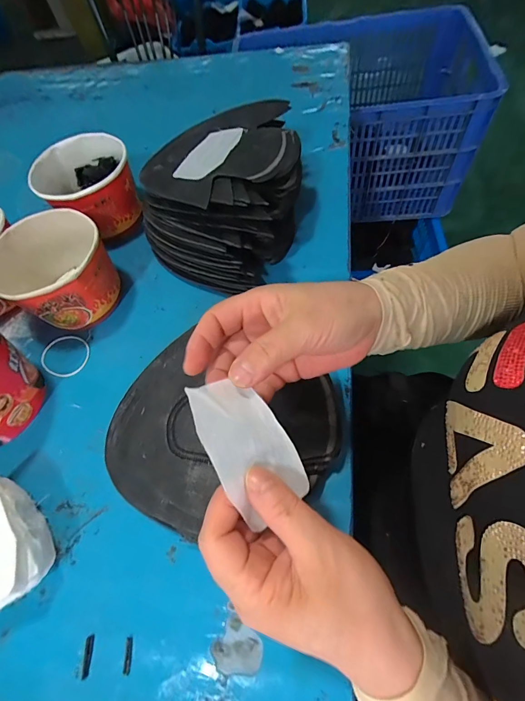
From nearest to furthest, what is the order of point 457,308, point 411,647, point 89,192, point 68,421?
point 411,647, point 457,308, point 68,421, point 89,192

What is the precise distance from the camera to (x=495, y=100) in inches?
25.91

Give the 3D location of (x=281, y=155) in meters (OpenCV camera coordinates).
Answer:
(0.020, -0.203, 0.358)

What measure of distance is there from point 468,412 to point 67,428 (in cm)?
35.5

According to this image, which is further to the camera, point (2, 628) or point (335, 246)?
point (335, 246)

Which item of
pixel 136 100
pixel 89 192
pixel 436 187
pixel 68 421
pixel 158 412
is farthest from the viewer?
pixel 436 187

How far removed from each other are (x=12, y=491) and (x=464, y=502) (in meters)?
0.35

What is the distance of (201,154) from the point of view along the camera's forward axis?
37.0 cm

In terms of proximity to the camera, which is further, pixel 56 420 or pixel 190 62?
pixel 190 62

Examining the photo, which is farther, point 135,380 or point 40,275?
point 40,275

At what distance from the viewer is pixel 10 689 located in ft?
0.83

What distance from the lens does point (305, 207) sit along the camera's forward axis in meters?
0.45

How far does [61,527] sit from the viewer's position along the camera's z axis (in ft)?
1.00

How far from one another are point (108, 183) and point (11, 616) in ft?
1.40

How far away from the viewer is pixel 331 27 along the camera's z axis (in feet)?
2.72

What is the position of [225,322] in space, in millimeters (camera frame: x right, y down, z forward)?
(-25, -19, 235)

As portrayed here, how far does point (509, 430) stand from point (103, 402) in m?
0.34

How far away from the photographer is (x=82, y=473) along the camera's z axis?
325 millimetres

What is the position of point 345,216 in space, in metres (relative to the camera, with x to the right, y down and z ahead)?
(0.106, -0.170, 0.436)

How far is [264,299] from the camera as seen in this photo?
0.752 feet

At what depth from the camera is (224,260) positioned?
0.36 m

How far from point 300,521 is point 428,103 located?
2.743 ft

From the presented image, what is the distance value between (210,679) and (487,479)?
0.788ft
